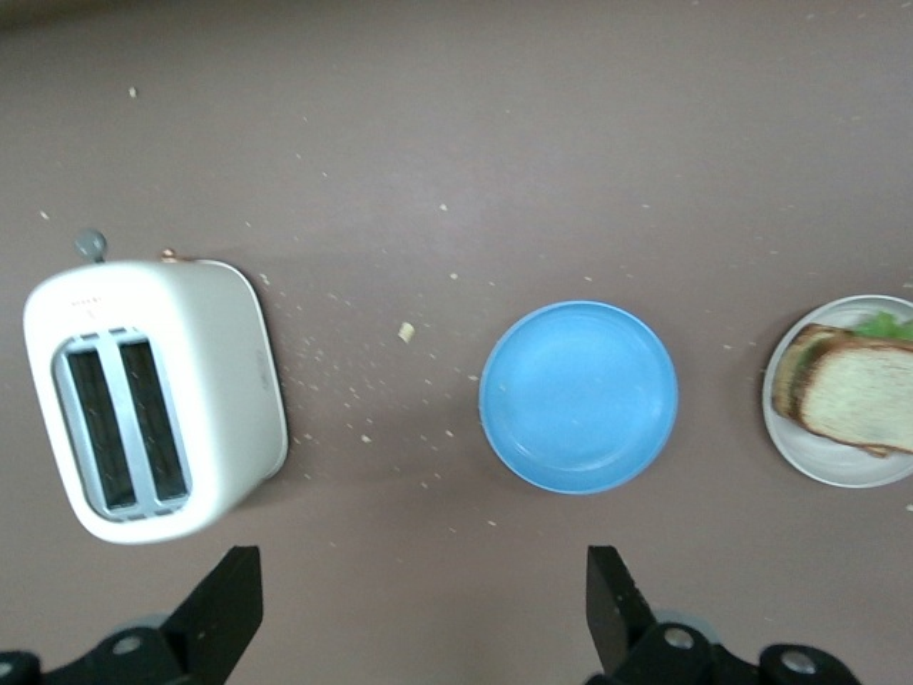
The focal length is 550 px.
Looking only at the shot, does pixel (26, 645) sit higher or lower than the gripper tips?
lower
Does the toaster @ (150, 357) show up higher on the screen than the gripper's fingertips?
yes
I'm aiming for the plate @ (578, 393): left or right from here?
right
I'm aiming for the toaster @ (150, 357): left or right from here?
left
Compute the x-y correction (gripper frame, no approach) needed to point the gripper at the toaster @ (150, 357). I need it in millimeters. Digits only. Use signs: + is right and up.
[-241, 30]
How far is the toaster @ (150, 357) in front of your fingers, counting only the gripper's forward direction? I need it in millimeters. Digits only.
283
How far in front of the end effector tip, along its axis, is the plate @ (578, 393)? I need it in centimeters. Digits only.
41.3
